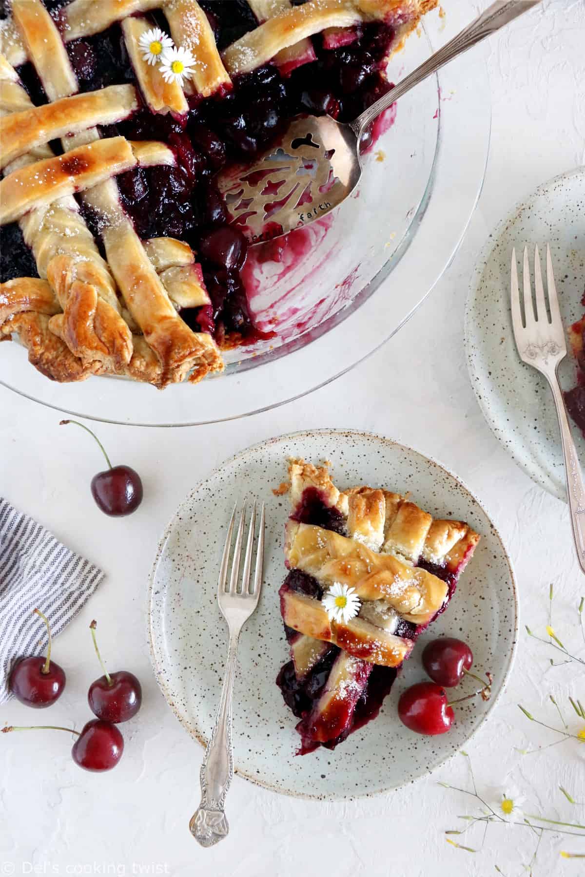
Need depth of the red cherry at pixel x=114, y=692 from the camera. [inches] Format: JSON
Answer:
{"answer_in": 20.7}
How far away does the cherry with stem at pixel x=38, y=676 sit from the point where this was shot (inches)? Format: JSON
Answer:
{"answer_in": 20.8}
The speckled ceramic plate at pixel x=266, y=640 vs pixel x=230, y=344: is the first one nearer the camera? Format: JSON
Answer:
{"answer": false}
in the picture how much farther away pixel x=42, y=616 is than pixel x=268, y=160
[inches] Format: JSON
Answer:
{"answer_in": 2.9}
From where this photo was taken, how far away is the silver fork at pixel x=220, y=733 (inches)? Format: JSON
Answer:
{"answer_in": 19.8}
